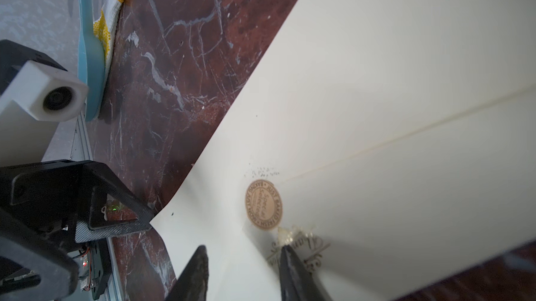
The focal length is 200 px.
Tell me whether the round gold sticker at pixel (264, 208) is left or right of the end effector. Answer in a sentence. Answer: Pretty sure it's right.
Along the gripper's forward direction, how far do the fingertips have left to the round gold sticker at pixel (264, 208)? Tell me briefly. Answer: Roughly 1.8 centimetres.
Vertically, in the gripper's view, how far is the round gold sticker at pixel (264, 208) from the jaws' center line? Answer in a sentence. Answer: Jog 0.9 centimetres up.
